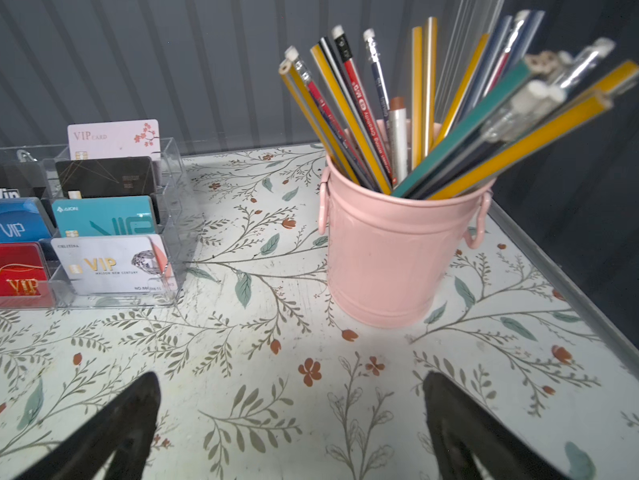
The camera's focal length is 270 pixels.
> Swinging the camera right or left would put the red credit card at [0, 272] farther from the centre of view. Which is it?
Right.
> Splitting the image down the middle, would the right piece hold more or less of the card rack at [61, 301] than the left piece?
Less.
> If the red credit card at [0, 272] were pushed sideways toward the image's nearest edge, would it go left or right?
Left.
